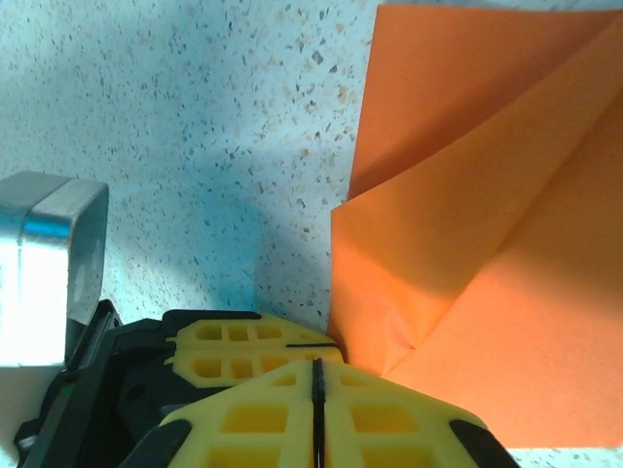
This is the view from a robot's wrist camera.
Camera-to-paper near [487, 244] range? In cm, please. A rough figure will do. Answer in a sentence. The depth is 11 cm.
Can you tell me which is farther away, the spot at pixel [193, 107] or the silver rounded housing near [39, 264]? Tell me briefly. Probably the spot at pixel [193, 107].
What depth would a depth sensor at the camera report for the spot at pixel [579, 220]? In cm, please. A rough figure will do. Tell me briefly. Depth: 9 cm.
Camera-wise, the spot at pixel [11, 123] or the spot at pixel [407, 73], which is closer? Answer in a sentence. The spot at pixel [407, 73] is closest.
Find the distance between the spot at pixel [378, 166] and the camera. In cm, please. A rough figure will do. Tell me briefly. 12 cm or so.
What's the distance from my viewpoint to the spot at pixel [258, 346]? In cm, please. A rough figure will do. Tell me briefly. 14 cm, roughly.
